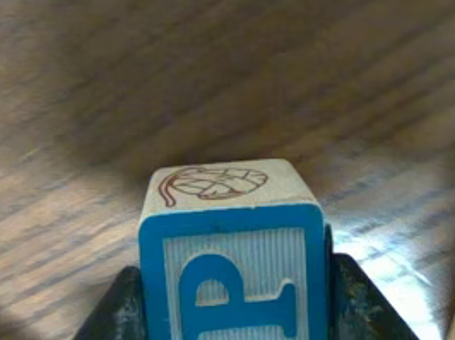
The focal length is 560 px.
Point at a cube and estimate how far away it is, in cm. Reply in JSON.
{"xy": [233, 231], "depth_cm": 8.8}
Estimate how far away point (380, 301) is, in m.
0.076
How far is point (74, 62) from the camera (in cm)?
12.0
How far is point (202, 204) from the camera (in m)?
0.091
